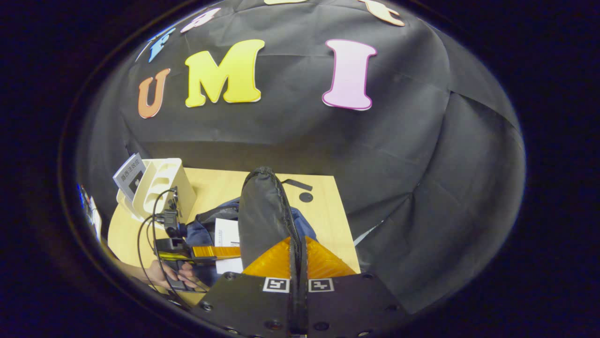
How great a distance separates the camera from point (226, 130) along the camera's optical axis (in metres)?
0.564

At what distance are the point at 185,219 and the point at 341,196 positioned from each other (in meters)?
0.755

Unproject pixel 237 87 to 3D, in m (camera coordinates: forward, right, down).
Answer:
(0.440, -0.221, -0.404)

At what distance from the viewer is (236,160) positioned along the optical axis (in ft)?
2.231

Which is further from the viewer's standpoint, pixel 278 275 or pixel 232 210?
pixel 232 210

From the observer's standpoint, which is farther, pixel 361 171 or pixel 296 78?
pixel 361 171

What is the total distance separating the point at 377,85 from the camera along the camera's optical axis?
384 millimetres

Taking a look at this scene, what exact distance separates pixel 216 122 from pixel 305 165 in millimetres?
449

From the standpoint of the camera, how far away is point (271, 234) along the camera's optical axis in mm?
158

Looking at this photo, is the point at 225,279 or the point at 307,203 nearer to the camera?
the point at 225,279

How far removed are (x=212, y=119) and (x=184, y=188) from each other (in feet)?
1.125

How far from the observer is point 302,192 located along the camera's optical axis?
0.652 metres

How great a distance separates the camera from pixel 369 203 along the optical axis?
0.789 meters

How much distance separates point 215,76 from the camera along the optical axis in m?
0.395

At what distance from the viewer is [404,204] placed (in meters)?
0.696

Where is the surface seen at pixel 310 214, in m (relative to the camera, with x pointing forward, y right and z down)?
(0.570, 0.052, 0.132)

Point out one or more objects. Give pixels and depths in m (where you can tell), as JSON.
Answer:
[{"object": "cream plastic bookshelf", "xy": [159, 188]}, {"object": "book", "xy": [228, 244]}, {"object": "bag", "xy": [206, 230], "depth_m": 0.430}]

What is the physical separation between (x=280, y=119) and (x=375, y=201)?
0.662 meters
